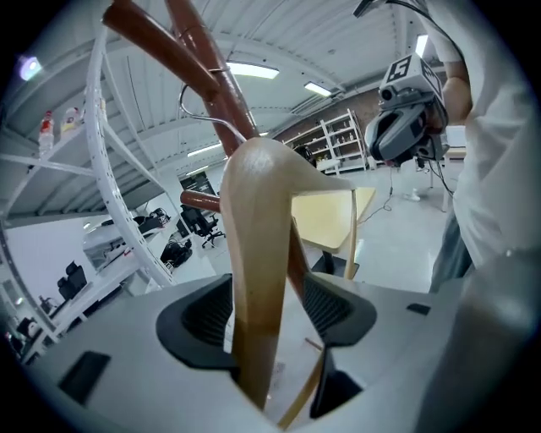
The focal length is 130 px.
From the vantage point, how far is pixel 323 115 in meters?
3.528

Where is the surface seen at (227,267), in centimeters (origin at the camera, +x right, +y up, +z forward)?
(-63.9, -78.8, 181.3)

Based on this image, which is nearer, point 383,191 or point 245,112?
point 245,112

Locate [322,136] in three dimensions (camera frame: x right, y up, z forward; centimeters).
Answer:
(182.0, 275.1, 382.5)

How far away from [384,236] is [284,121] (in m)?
5.075

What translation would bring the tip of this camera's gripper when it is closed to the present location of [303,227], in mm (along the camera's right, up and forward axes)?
(167, -6, 549)

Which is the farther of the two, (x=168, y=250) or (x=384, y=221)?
(x=384, y=221)

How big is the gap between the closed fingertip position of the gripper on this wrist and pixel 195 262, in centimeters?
112.9

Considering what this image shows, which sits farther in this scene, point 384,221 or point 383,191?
point 383,191

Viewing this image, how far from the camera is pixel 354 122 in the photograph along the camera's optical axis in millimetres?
2875

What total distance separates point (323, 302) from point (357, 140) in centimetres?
460.1

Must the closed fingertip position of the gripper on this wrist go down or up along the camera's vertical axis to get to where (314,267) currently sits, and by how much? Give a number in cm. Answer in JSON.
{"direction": "down", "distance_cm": 48.1}

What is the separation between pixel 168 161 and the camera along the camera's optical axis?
326.4cm

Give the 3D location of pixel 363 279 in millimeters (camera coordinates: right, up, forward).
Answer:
(822, -562, 913)

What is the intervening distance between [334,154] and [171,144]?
16.246 ft

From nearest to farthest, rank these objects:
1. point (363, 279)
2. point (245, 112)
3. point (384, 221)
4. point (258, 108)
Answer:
point (245, 112)
point (363, 279)
point (384, 221)
point (258, 108)

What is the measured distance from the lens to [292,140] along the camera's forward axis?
4.634 metres

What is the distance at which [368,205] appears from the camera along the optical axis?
1.990 feet

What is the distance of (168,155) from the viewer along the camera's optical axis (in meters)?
3.098

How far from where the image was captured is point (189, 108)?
5.928ft

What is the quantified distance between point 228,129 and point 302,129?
540.8cm

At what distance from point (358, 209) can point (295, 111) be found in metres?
4.653

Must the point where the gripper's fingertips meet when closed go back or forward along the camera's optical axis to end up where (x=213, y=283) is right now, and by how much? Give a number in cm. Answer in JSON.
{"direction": "back", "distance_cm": 4.1}

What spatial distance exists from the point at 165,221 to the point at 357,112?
206.10 inches

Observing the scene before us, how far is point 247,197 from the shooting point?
7.2 centimetres

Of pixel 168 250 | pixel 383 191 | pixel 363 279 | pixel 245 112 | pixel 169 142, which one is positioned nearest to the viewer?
pixel 245 112

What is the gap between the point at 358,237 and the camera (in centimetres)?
137.3
